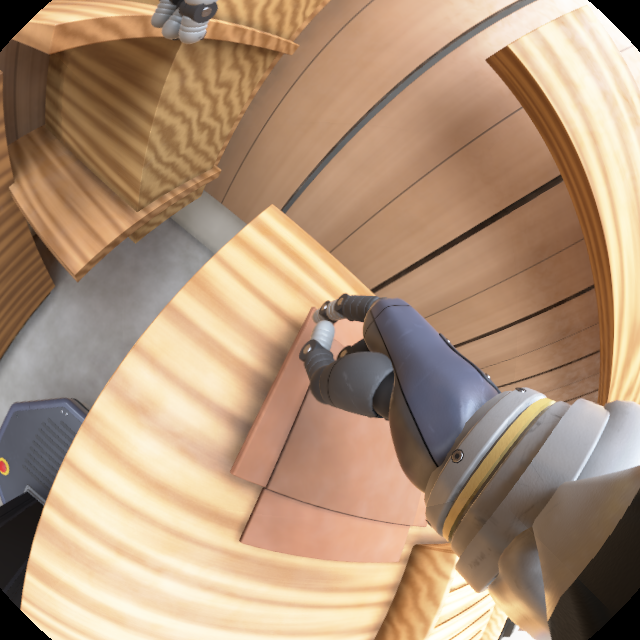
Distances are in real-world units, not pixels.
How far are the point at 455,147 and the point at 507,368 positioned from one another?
3.123ft

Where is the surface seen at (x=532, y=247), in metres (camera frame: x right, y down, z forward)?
(0.626, -0.213, 0.533)

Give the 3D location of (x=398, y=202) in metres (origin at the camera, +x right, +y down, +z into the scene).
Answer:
(0.217, -0.325, 0.621)

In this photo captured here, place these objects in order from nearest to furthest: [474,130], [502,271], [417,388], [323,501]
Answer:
[417,388] → [323,501] → [474,130] → [502,271]

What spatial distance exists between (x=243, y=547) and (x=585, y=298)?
110.6cm

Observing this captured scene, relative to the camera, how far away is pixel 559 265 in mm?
518

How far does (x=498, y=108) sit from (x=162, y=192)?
0.80 m

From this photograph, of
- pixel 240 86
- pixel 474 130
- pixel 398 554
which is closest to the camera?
pixel 398 554

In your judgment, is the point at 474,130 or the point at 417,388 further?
the point at 474,130

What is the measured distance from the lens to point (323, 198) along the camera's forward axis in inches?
27.13

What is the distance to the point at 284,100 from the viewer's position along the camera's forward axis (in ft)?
1.59

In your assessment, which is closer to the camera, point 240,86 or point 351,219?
point 240,86

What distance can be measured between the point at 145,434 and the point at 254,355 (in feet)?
0.41

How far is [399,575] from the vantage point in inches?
8.49

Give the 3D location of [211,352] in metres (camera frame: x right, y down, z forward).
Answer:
(-0.098, 0.029, 0.211)

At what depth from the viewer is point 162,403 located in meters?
0.17

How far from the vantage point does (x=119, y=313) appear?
2.496 ft

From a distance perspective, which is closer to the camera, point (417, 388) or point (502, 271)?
point (417, 388)

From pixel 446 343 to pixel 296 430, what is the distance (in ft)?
0.57

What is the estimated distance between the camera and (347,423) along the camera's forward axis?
25.9 cm

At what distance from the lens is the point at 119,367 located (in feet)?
0.51

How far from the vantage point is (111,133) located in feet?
0.85

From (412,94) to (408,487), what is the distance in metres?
0.77
